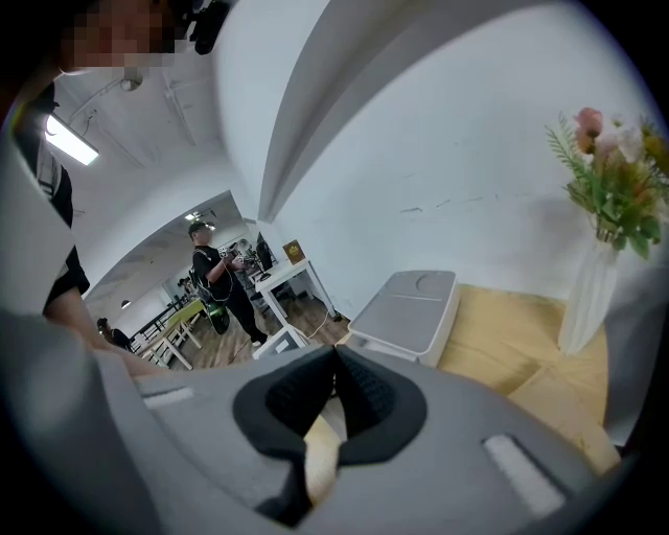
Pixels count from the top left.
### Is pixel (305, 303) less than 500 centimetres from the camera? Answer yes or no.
Yes.

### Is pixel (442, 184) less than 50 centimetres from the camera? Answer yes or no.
Yes.

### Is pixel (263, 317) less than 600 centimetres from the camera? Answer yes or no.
Yes.

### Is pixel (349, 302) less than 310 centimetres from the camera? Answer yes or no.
Yes.

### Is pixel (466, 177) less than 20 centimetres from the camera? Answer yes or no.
No.

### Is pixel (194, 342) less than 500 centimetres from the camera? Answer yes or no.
Yes.

